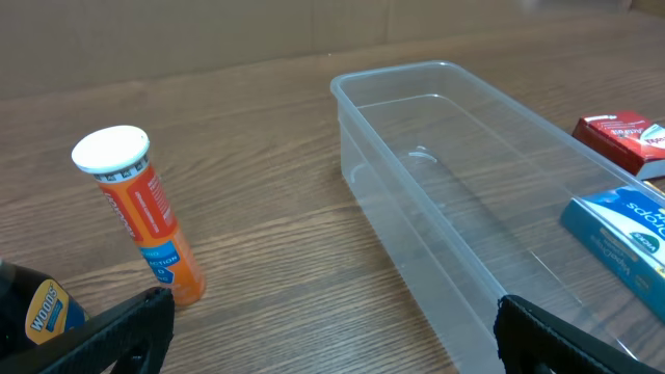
What's the depth of pixel [186, 296] in this frame, in mm? Roughly is fine.

Relative to the camera, pixel [186, 296] sits at a depth of 240 mm.

Depth of pixel [307, 139] from the viewer, in mm? Roughly is fine.

The distance between the lens and pixel [307, 139] is 407 mm.

How far into the scene is pixel [573, 171], counting from the camera, in mm? Roughly is fine.

The camera's distance to pixel [573, 171] comes out to 244 mm.

Ranking pixel [80, 61] and pixel [233, 209] by distance from the camera, which comes out farther?

From the camera's viewpoint, the farther of pixel [80, 61] and pixel [233, 209] is pixel [80, 61].

